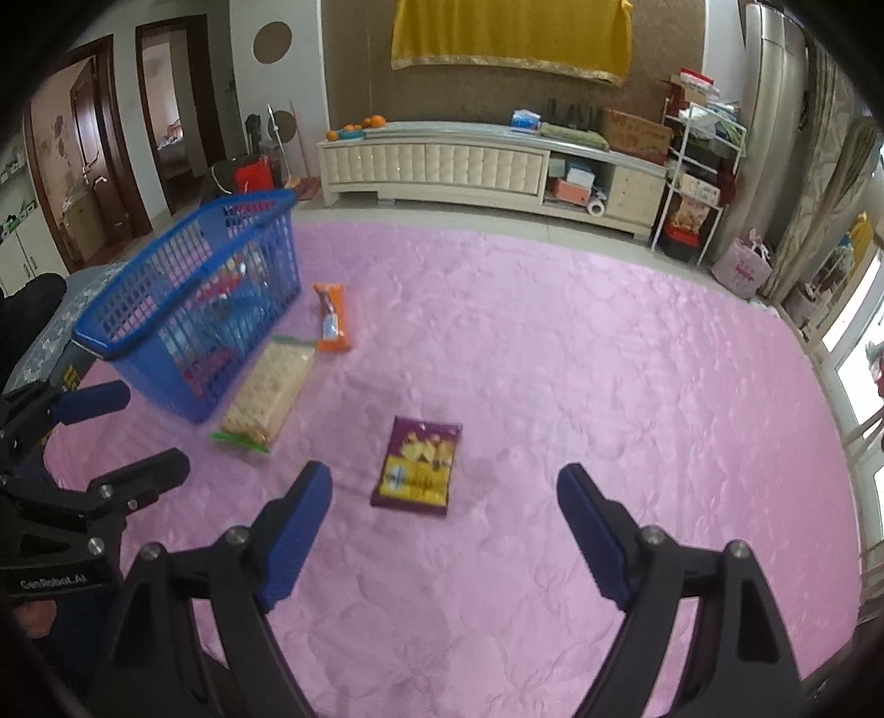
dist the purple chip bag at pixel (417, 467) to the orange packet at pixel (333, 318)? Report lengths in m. Around 0.162 metres, point to point.
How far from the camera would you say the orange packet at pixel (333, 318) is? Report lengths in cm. Somewhere near 29.9 centimetres.
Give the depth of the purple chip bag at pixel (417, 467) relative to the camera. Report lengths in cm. Roughly 22.3 centimetres from the viewpoint.
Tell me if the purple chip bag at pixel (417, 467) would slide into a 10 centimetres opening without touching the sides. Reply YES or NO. YES
